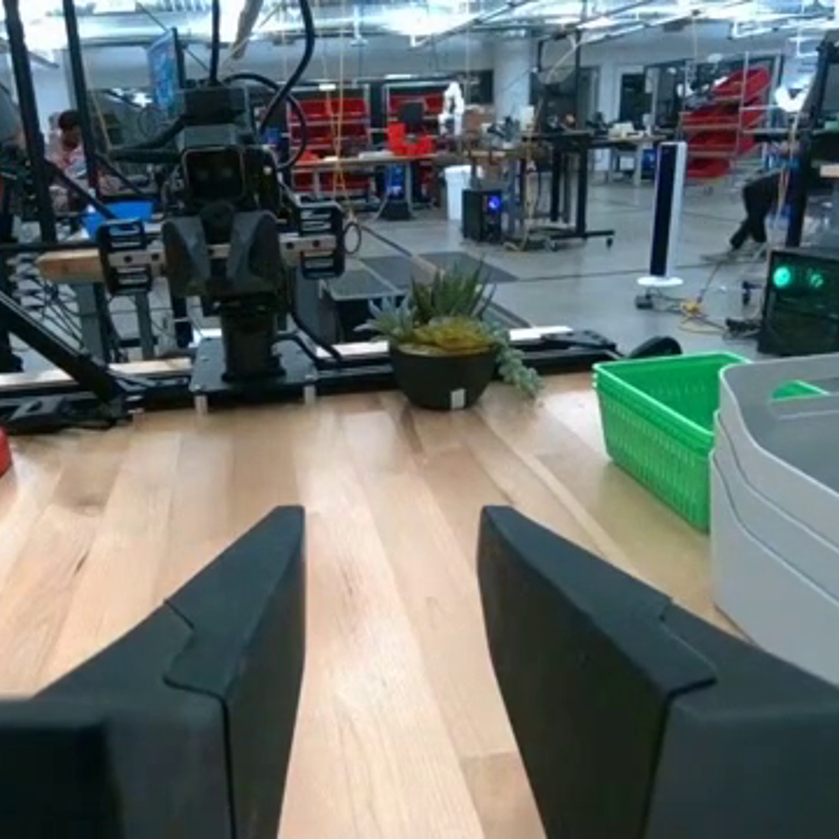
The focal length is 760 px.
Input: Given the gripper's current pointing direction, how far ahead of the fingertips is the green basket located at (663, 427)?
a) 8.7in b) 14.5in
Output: b) 14.5in
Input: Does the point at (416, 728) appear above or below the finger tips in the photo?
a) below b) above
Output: a) below
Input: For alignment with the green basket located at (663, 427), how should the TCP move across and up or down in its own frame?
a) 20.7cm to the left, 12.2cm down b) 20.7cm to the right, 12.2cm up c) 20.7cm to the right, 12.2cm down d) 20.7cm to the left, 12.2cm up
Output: c) 20.7cm to the right, 12.2cm down
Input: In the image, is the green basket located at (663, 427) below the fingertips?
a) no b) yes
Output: a) no
